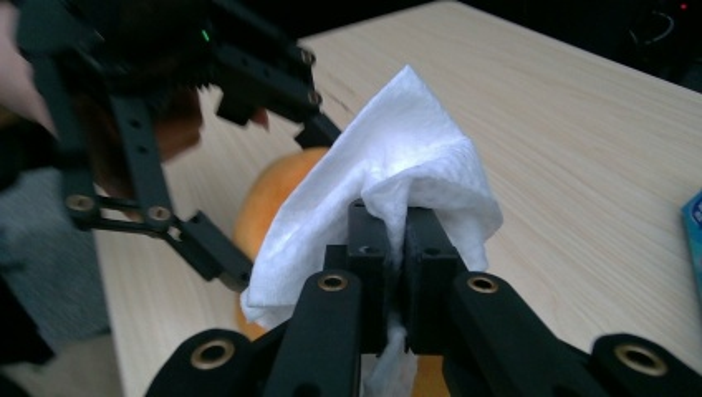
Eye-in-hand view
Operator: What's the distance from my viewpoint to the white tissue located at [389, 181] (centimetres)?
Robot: Looks like 8.8 centimetres.
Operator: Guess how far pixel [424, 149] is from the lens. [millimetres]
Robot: It's about 99 millimetres away.
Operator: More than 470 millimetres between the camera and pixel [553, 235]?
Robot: no
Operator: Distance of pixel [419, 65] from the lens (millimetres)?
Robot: Pixel [419, 65] sits about 463 millimetres away.
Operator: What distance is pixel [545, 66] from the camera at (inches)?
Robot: About 17.8 inches.
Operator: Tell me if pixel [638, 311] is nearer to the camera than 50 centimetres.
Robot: yes
